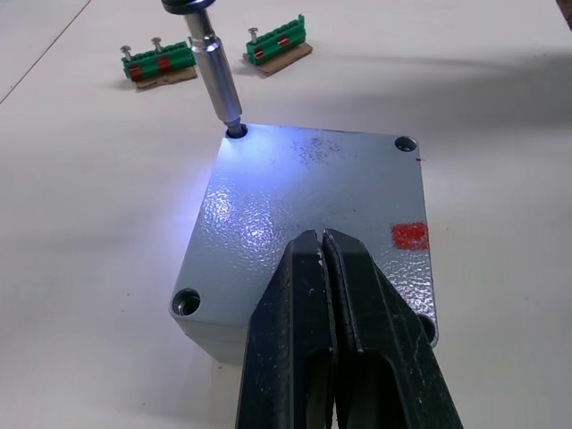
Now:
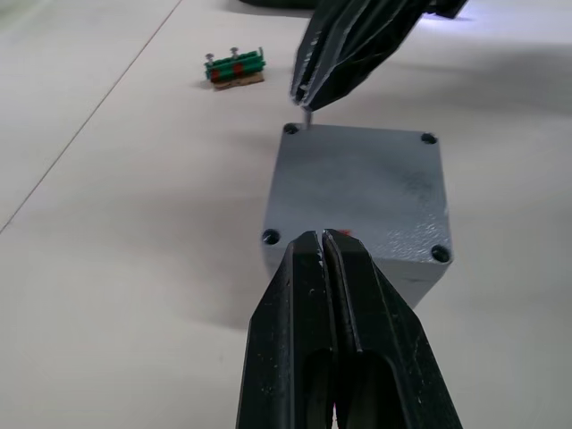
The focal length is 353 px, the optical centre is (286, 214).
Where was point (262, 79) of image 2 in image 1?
[195, 75]
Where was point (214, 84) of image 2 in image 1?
[135, 83]
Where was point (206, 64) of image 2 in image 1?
[124, 60]
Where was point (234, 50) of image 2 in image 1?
[156, 41]
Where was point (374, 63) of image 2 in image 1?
moved
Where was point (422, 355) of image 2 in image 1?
on the gripper
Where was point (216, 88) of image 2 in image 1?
[139, 88]
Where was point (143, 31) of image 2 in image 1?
[50, 23]
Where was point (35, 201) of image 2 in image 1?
out of view
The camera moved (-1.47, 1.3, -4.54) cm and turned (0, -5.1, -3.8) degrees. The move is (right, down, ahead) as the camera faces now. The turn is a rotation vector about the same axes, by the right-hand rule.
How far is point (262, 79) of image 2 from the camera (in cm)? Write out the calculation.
In image 1: (195, 75)
Lens distortion: small
Corrected for the turn = (195, 75) rotated by (0, 5.1, 3.8) degrees = (237, 73)
Disparity in x = 237 - 262 = -25 px
Pixels from centre = 237 - 286 = -49 px
Depth = (focal length · move right - pixels from centre · move ahead) / disparity = (353 · (-1.47) - (-49) · (-4.54)) / (-25) = (-518.91 - 222.46) / (-25) = -741.37 / (-25) = 29.7 cm
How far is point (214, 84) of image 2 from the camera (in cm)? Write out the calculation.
In image 1: (135, 83)
Lens distortion: small
Corrected for the turn = (135, 83) rotated by (0, 5.1, 3.8) degrees = (179, 79)
Disparity in x = 179 - 214 = -35 px
Pixels from centre = 179 - 286 = -107 px
Depth = (focal length · move right - pixels from centre · move ahead) / disparity = (353 · (-1.47) - (-107) · (-4.54)) / (-35) = (-518.91 - 485.78) / (-35) = -1004.69 / (-35) = 28.7 cm
